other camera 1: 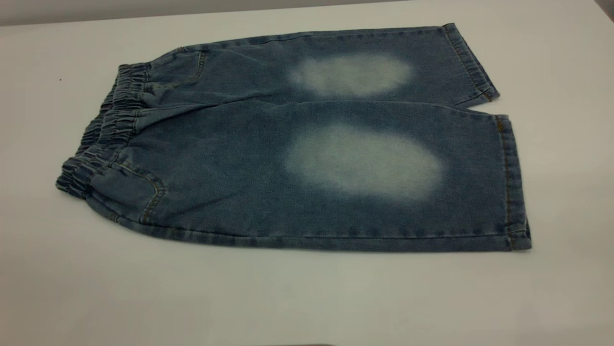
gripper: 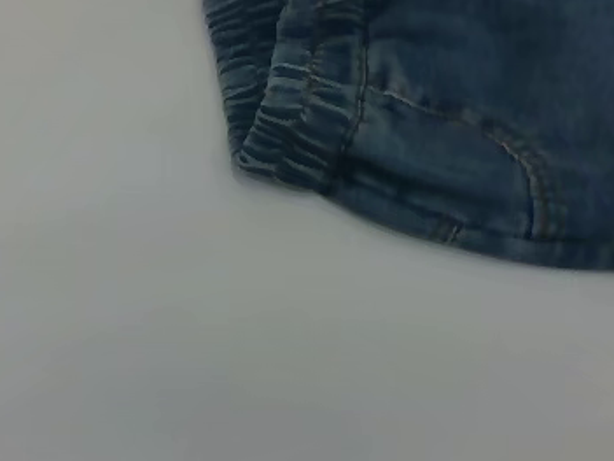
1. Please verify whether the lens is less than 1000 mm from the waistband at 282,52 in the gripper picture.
Yes
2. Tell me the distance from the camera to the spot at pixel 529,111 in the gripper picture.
495 mm
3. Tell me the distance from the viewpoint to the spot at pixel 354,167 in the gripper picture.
482 mm
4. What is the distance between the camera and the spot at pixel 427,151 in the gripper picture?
482 mm
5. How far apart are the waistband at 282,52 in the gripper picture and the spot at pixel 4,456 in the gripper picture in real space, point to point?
220 mm
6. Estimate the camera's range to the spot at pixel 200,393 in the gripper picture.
428 mm
